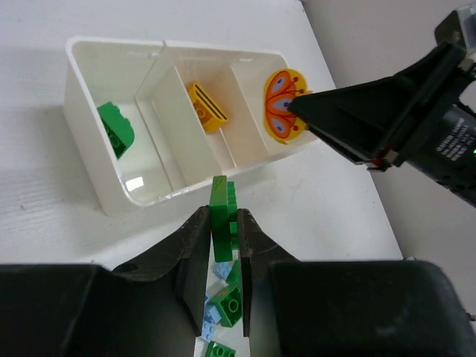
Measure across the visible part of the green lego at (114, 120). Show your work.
Real span: about 4.9 cm
Endpoints: (108, 103), (126, 149)
Span in pixels = sqrt((126 - 108)^2 + (149 - 103)^2) = 49 px
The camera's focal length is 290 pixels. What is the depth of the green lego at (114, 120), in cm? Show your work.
Depth = focal length * real span / span in pixels = 290 * 4.9 / 49 = 29.0 cm
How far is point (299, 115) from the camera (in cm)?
24.4
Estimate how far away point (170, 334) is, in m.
0.062
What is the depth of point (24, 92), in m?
0.268
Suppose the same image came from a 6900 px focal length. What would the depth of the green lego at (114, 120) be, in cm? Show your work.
Depth = focal length * real span / span in pixels = 6900 * 4.9 / 49 = 690.0 cm
